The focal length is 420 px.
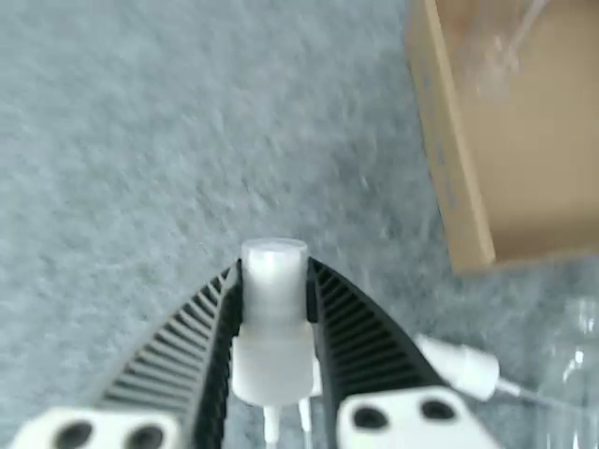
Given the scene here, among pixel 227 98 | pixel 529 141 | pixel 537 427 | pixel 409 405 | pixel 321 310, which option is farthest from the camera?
pixel 227 98

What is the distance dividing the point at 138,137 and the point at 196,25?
0.092 m

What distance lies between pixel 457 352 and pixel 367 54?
0.195 meters

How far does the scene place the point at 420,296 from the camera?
0.802 feet

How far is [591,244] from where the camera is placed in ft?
0.641

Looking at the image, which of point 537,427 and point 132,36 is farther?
point 132,36

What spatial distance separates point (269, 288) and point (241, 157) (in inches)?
6.53

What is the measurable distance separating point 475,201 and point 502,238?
0.195 feet

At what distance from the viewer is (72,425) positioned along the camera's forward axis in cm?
7.1

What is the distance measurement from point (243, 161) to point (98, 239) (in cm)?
10.5

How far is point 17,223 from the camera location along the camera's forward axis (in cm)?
27.7

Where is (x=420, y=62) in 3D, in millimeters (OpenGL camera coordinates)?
(72, 97, -250)

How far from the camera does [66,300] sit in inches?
10.29

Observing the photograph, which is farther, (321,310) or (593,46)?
(593,46)

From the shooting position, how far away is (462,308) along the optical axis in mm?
241

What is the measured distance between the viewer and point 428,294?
24.4 centimetres

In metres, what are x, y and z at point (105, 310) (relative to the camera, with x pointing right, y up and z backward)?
(-0.117, -0.051, -0.258)

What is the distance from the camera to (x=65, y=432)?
0.228 feet

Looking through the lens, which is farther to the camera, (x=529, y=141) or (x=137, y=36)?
(x=137, y=36)

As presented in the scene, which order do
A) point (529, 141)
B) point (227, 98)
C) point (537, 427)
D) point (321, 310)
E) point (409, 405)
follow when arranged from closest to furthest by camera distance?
1. point (409, 405)
2. point (321, 310)
3. point (537, 427)
4. point (529, 141)
5. point (227, 98)

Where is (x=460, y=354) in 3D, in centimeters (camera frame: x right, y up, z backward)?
(8.4, -6.6, -22.0)

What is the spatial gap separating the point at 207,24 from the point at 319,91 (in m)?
0.097

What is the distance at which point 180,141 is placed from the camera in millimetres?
281
